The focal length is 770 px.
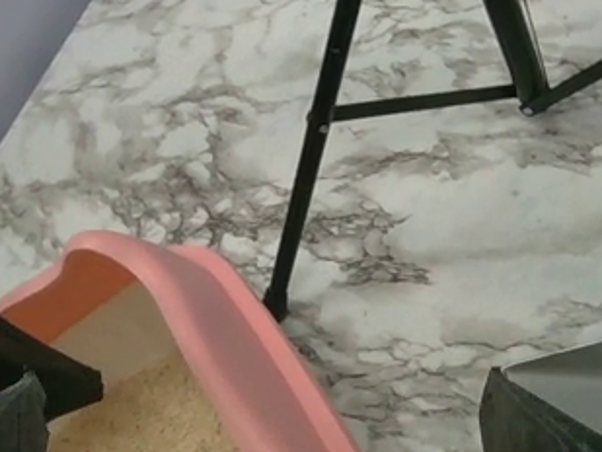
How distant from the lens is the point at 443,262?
50.6cm

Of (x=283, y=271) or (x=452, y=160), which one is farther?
(x=452, y=160)

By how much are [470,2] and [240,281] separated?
0.32 meters

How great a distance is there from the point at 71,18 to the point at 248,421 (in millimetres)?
717

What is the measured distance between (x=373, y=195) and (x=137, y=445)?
0.803 feet

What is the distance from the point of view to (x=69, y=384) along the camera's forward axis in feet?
1.26

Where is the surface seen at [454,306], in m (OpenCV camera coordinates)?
(0.098, 0.052, 0.484)

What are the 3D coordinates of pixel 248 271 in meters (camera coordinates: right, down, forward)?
(-0.040, 0.035, 0.577)

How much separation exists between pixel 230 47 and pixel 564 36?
0.31 metres

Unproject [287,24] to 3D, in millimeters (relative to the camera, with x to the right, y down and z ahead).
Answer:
(-13, -181, 713)

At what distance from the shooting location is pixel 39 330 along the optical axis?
494mm

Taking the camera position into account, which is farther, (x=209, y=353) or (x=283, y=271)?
(x=283, y=271)

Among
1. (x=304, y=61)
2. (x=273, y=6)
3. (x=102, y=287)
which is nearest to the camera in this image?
(x=102, y=287)

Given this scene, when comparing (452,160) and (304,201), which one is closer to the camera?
(304,201)

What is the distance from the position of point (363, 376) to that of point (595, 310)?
14.6cm

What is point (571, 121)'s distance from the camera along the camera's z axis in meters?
0.52

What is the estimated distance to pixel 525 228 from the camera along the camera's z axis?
1.611 ft

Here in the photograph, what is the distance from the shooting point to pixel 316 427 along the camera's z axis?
0.38 m

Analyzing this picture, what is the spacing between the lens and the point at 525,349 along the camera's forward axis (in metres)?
0.45

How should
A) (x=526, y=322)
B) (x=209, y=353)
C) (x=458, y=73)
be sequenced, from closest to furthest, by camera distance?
(x=209, y=353) < (x=526, y=322) < (x=458, y=73)

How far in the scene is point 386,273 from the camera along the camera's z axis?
1.709ft

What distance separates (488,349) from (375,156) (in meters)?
0.18

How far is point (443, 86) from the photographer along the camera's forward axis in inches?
23.13
